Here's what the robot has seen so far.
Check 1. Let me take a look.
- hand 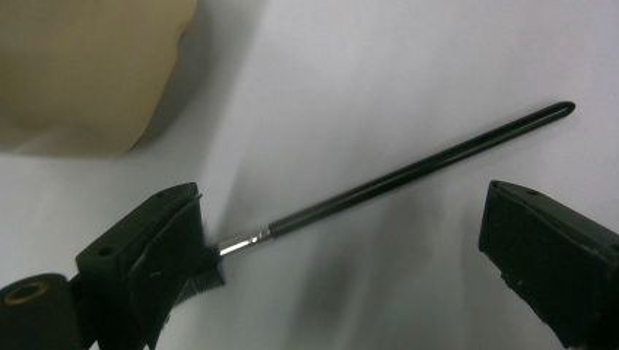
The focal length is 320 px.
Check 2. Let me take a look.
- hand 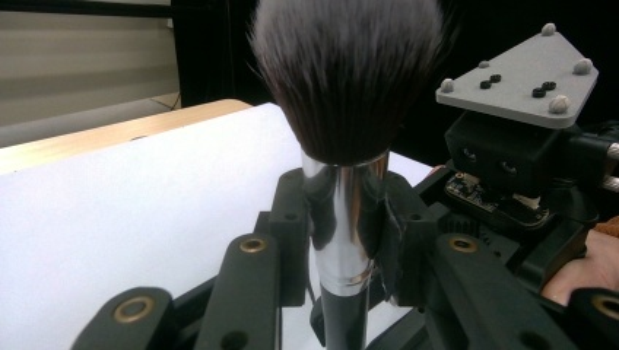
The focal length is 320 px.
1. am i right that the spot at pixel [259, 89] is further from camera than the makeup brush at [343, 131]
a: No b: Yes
b: Yes
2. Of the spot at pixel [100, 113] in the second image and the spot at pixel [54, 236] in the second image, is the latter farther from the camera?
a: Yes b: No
b: No
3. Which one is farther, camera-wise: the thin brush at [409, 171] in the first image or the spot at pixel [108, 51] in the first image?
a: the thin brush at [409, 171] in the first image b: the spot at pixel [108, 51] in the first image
a: the thin brush at [409, 171] in the first image
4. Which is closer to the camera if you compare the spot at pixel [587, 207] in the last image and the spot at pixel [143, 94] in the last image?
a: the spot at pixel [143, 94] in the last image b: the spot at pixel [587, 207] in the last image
b: the spot at pixel [587, 207] in the last image
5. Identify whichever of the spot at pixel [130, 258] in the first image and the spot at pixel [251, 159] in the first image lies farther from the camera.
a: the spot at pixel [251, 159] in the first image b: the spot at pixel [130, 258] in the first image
a: the spot at pixel [251, 159] in the first image
